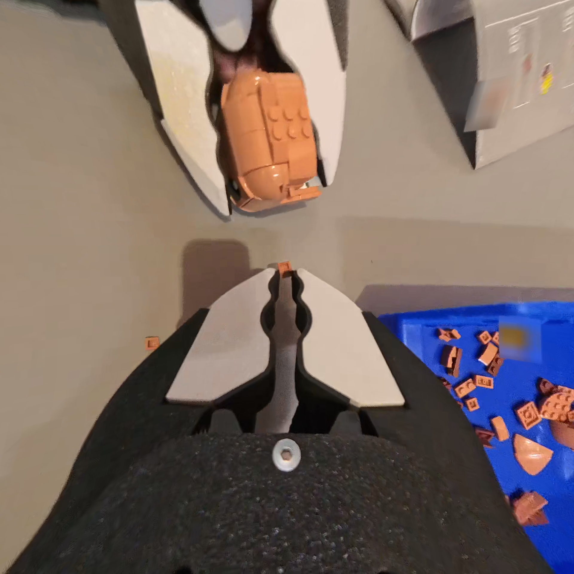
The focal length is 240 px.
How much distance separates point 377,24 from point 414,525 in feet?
1.088

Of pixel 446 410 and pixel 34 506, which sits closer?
pixel 446 410

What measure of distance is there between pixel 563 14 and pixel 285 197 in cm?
27.9

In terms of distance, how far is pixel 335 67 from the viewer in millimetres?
121

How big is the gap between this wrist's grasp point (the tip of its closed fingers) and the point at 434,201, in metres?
0.155

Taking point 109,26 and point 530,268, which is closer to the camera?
point 109,26

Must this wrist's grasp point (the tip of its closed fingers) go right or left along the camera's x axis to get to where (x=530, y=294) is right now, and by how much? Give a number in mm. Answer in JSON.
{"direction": "right", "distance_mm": 214}

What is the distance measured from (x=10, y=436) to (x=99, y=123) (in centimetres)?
21.3

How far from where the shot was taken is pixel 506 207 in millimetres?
216

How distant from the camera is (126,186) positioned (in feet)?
0.564

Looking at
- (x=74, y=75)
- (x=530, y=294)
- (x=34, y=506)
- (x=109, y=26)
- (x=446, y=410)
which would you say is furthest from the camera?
(x=530, y=294)

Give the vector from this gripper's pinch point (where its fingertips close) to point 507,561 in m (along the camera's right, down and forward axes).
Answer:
(0.036, 0.052, -0.106)

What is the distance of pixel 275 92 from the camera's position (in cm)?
11.0

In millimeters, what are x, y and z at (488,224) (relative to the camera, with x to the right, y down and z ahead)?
(177, -55, 212)

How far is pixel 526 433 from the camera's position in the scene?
0.636 ft

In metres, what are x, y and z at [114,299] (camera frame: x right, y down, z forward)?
(-0.117, 0.009, 0.164)

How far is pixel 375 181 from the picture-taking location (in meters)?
0.200

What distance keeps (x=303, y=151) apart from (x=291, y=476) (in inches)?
5.06

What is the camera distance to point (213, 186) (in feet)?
0.448

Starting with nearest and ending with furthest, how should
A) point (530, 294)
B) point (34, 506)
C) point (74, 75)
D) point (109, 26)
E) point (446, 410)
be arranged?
point (446, 410)
point (109, 26)
point (34, 506)
point (74, 75)
point (530, 294)

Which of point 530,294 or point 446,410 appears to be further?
point 530,294

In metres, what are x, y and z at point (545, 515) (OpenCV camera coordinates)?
(0.200, 0.177, 0.187)

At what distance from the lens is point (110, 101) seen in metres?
0.176

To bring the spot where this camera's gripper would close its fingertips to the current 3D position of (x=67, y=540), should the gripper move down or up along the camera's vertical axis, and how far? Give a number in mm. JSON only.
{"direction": "down", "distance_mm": 49}

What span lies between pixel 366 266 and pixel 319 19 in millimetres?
143

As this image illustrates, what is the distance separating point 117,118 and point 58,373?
0.593 feet

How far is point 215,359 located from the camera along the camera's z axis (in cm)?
7.4
